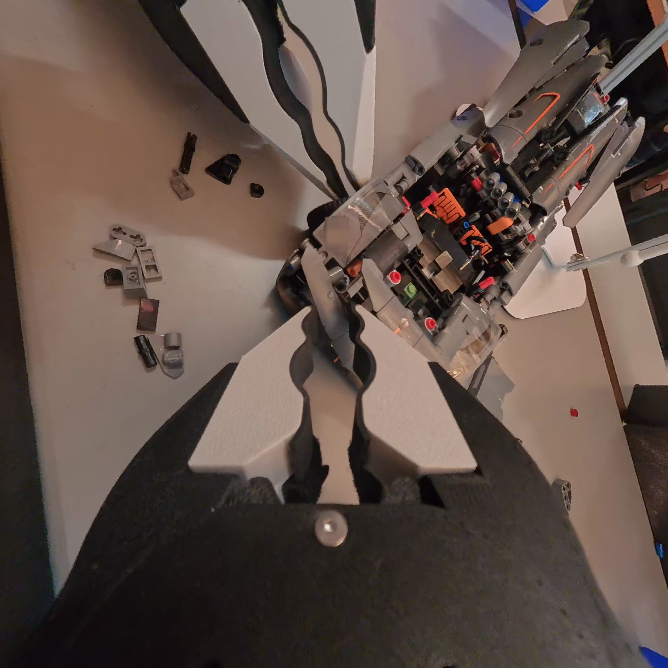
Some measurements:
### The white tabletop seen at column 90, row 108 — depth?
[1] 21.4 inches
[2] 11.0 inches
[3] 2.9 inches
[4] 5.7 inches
[4]

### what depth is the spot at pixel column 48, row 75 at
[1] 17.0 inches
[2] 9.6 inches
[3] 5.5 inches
[3]

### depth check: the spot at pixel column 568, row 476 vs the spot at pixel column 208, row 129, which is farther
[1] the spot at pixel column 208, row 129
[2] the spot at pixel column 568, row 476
[2]

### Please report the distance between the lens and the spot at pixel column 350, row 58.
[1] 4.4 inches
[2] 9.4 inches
[1]

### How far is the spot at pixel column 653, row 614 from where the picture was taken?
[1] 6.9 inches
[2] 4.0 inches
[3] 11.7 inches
[3]

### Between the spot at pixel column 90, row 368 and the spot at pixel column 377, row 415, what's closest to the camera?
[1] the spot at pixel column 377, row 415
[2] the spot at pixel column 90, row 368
[1]

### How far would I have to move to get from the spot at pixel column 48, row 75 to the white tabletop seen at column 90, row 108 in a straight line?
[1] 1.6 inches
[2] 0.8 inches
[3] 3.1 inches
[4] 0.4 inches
[2]

